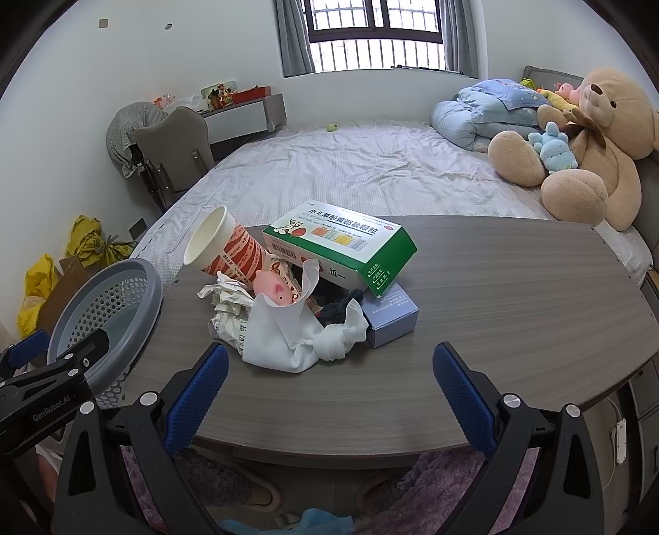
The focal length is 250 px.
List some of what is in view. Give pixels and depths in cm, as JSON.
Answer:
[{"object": "pink pig toy", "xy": [272, 290], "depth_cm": 22.3}, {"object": "blue quilt", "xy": [482, 111], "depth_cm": 81.7}, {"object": "bed", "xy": [363, 165], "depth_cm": 79.9}, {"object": "grey wood table", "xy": [494, 296], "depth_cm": 23.8}, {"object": "pale blue box", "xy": [391, 317], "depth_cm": 20.2}, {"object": "paper cup", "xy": [223, 247], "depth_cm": 22.5}]

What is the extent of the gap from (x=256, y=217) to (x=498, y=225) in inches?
20.87

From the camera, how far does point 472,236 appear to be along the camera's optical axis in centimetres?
31.5

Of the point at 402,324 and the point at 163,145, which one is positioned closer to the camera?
the point at 402,324

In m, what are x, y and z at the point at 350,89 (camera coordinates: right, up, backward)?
(0.133, 1.296, -1.349)

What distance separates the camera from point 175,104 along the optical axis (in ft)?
3.12

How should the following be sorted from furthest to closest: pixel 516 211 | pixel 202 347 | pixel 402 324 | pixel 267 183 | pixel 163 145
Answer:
pixel 163 145
pixel 267 183
pixel 516 211
pixel 202 347
pixel 402 324

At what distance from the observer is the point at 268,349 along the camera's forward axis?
0.19 metres

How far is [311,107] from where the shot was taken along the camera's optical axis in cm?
144.5

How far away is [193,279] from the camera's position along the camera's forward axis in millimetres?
318

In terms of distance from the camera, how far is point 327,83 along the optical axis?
133.1cm

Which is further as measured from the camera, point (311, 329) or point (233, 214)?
point (233, 214)

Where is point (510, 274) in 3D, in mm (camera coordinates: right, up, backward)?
(223, 8, -258)

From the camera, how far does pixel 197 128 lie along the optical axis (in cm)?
95.1

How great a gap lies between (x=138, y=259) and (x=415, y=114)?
181.0 centimetres

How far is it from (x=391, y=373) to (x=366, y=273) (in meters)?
0.09

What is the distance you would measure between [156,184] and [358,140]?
3.972 ft

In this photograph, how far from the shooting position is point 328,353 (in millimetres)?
202
